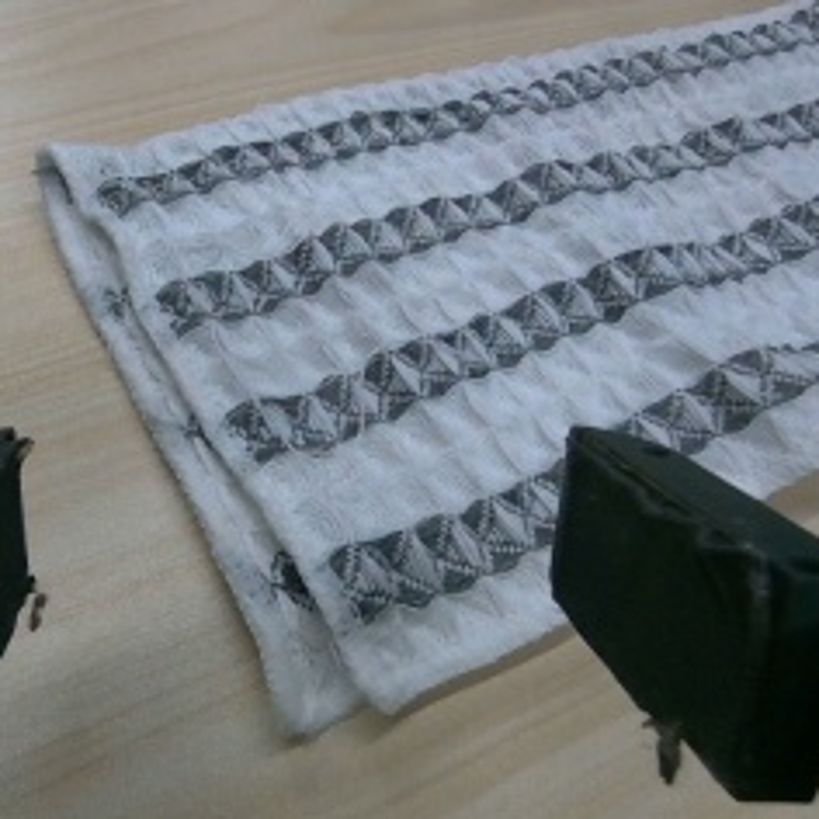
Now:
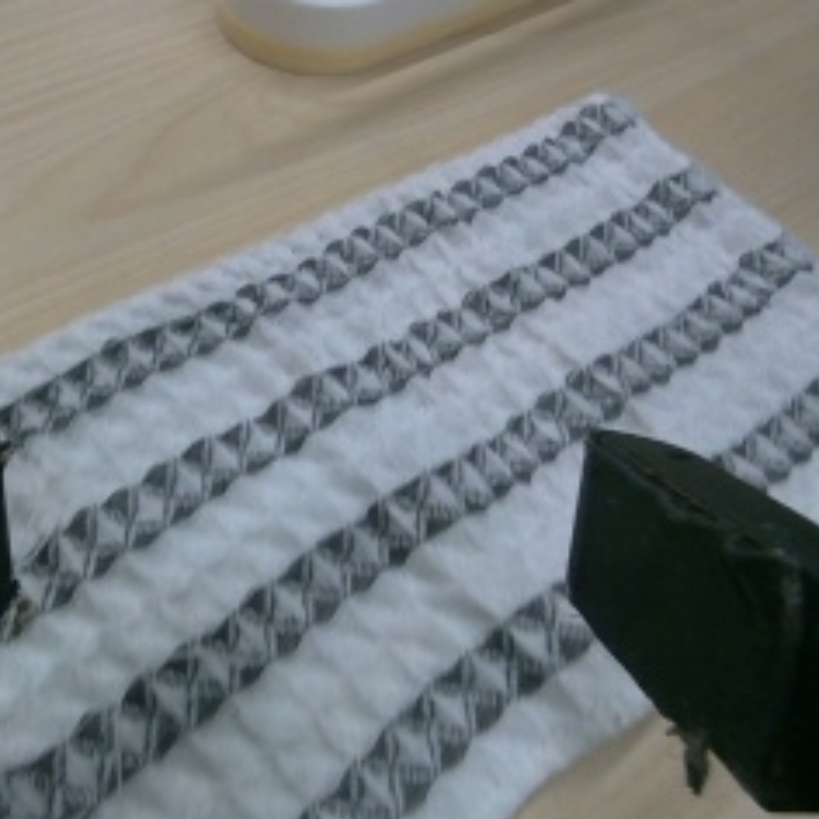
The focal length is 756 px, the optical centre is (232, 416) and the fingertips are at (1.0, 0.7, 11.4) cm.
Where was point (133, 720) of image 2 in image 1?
[370, 392]
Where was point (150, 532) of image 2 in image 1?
[392, 254]
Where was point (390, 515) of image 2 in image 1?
[612, 277]
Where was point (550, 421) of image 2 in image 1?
[761, 243]
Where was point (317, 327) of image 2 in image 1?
[546, 134]
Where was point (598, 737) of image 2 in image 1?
[804, 470]
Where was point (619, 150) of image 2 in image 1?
out of view
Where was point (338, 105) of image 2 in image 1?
out of view
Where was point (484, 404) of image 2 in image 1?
[699, 218]
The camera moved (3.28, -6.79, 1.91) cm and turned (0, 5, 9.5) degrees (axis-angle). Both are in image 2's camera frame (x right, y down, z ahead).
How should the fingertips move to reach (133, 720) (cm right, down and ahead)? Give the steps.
Same point in image 1: (370, 392)
Lens distortion: small
Corrected for the turn = (370, 392) rotated by (0, -5, -9.5) degrees = (297, 376)
Parallax in y = 376 - 720 = -344 px
Pixels from centre = 376 - 416 = -40 px
Depth = (focal length × move down - pixels from centre × move ahead) / parallax = (756 × (-6.79) - (-40) × 1.91) / (-344) = (-5133.24 - (-76.4)) / (-344) = -5056.84 / (-344) = 14.7 cm
Right of the camera = (x - centre x) × depth / focal length = (133 - 232) × 14.7 / 756 = -1.9 cm
Down from the camera = (y - centre y) × depth / focal length = (720 - 416) × 14.7 / 756 = 5.9 cm
Offset = (right, down, depth) - fingertips = (-1.9, 5.9, 14.7) - (1.0, 0.7, 11.4) = (-2.9, 5.2, 3.3) cm
Between the fingers? no
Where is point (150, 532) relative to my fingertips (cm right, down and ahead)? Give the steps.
Same point in image 1: (392, 254)
Lens distortion: small
Corrected for the turn = (392, 254) rotated by (0, -5, -9.5) degrees = (296, 238)
Parallax in y = 238 - 532 = -294 px
Pixels from centre = 238 - 416 = -178 px
Depth = (focal length × move down - pixels from centre × move ahead) / parallax = (756 × (-6.79) - (-178) × 1.91) / (-294) = (-5133.24 - (-339.98)) / (-294) = -4793.26 / (-294) = 16.3 cm
Right of the camera = (x - centre x) × depth / focal length = (150 - 232) × 16.3 / 756 = -1.8 cm
Down from the camera = (y - centre y) × depth / focal length = (532 - 416) × 16.3 / 756 = 2.5 cm
Offset = (right, down, depth) - fingertips = (-1.8, 2.5, 16.3) - (1.0, 0.7, 11.4) = (-2.8, 1.8, 4.9) cm
Between the fingers? no
